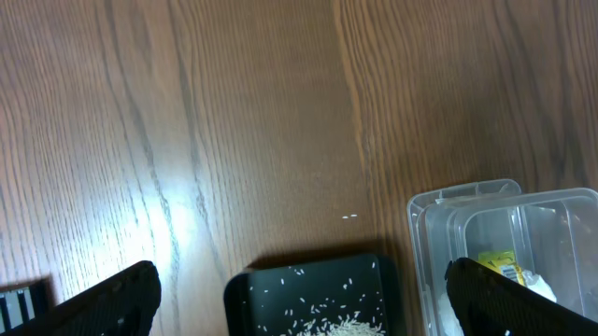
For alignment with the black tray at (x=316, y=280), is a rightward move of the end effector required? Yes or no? yes
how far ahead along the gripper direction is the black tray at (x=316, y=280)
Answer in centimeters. 19.5 cm
